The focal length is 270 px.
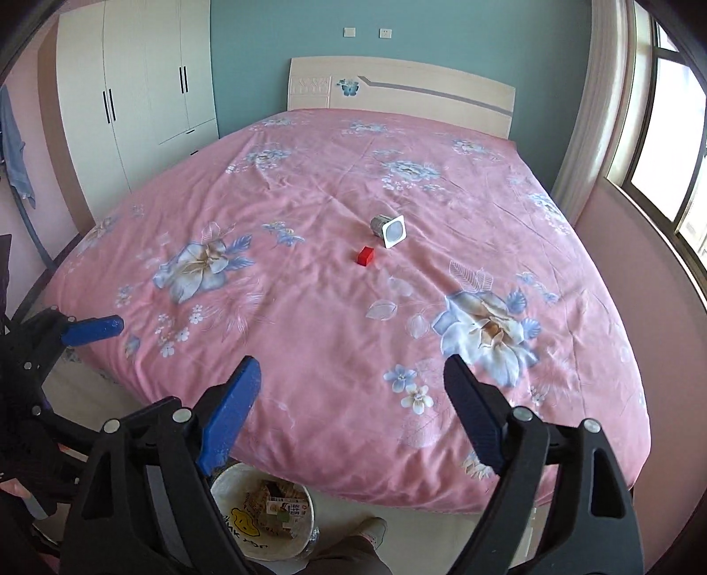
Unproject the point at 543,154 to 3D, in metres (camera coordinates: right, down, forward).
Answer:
(1.550, -1.083, 1.611)

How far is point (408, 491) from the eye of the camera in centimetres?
29.5

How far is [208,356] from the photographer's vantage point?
15.00 inches

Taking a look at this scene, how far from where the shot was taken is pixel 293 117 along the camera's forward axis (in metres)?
1.63

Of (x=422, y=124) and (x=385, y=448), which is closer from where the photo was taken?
(x=385, y=448)

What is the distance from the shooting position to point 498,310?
1.565ft

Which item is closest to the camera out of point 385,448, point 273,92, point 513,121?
point 385,448

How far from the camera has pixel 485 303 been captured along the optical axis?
1.600ft

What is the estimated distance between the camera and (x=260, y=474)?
559mm

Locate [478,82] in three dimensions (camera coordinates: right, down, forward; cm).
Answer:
(92.1, -150.7, 141.8)

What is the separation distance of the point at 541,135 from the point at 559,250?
5.382ft

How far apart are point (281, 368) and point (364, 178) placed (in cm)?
69.6

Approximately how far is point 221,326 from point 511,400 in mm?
494

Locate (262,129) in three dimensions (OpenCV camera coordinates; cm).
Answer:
(-56.4, -98.7, 142.0)

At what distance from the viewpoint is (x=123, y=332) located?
388 millimetres

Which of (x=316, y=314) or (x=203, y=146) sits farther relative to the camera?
(x=203, y=146)

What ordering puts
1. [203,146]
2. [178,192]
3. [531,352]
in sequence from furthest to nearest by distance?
[203,146] > [178,192] > [531,352]

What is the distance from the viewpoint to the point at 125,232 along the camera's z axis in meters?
0.62

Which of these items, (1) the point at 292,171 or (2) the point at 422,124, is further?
(2) the point at 422,124

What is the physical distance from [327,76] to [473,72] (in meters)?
1.13

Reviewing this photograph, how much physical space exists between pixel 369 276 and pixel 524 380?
355 millimetres

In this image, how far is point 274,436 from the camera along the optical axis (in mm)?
329

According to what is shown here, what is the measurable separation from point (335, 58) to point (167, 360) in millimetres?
2235
